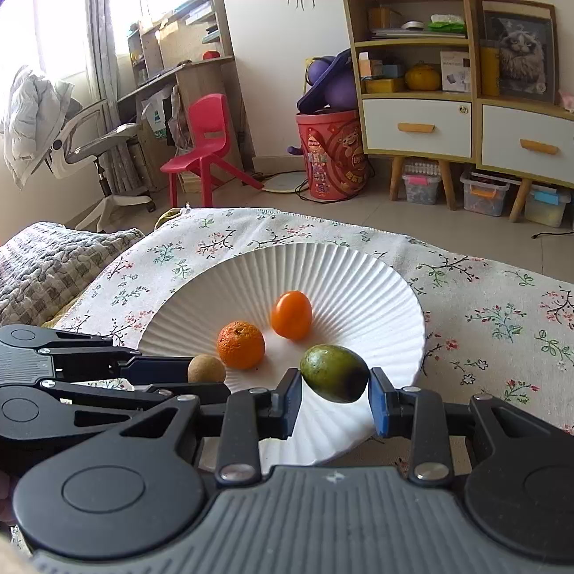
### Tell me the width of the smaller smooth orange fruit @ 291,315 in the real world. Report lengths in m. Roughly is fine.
0.03

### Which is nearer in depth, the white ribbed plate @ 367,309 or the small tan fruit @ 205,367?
small tan fruit

